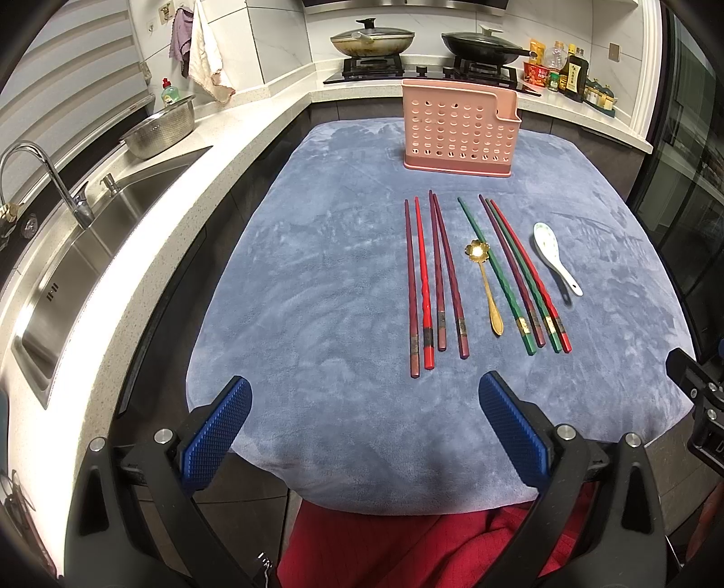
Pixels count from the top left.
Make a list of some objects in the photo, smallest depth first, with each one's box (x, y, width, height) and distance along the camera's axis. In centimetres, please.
green chopstick: [490, 206, 72, 147]; 22.4 cm
green chopstick: [457, 197, 80, 159]; 23.1 cm
red chopstick: [480, 196, 65, 151]; 23.3 cm
red chopstick: [433, 193, 37, 166]; 23.5 cm
red chopstick: [405, 199, 15, 179]; 24.1 cm
red chopstick: [415, 196, 19, 174]; 24.9 cm
white ceramic spoon: [533, 223, 50, 73]; 29.4 cm
gold flower spoon: [465, 240, 39, 96]; 29.7 cm
pink plastic basket: [402, 78, 119, 99]; 34.7 cm
metal colander: [121, 95, 74, 64]; 52.4 cm
black gas stove: [324, 55, 217, 41]; 80.5 cm

